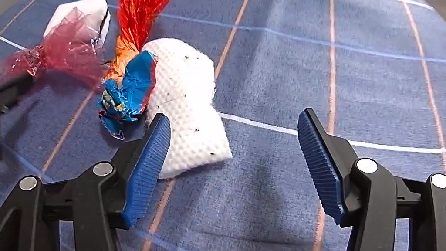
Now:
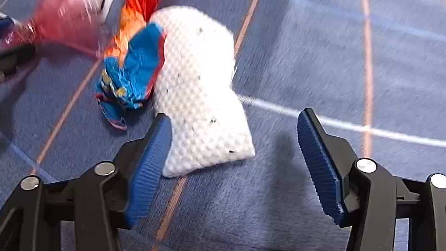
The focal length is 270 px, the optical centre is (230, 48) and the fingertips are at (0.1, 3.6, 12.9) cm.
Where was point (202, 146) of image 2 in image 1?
[188, 150]
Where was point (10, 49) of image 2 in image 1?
[12, 79]
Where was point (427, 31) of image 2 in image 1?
[389, 52]
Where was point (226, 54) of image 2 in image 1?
[208, 78]
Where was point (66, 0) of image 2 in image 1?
[69, 30]
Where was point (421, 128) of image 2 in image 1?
[381, 136]
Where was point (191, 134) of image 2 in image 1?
[179, 140]
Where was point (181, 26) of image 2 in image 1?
[170, 54]
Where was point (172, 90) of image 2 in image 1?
[162, 106]
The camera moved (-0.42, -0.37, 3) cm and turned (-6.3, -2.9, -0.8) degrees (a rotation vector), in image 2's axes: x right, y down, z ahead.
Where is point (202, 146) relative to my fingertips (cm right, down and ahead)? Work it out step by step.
Match in image 1: (188, 150)
Lens distortion: too large to triangulate
Estimated depth ≈ 11.6 cm
Right of the camera ≈ -1.3 cm
Down from the camera ≈ 4.4 cm
Offset = (right, down, depth) - fingertips = (-1.3, 4.4, 11.6) - (0.1, 3.6, 12.9) = (-1.4, 0.8, -1.3) cm
Would closing now pinch that exact spot? yes
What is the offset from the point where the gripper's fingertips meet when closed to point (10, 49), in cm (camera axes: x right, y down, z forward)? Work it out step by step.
Match in image 1: (12, 79)
Lens distortion: too large to triangulate
Estimated depth ≈ 14.1 cm
Right of the camera ≈ -15.3 cm
Down from the camera ≈ 0.0 cm
Offset = (right, down, depth) - fingertips = (-15.3, 0.0, 14.1) - (0.1, 3.6, 12.9) = (-15.4, -3.6, 1.2) cm
Would closing now pinch that exact spot? no
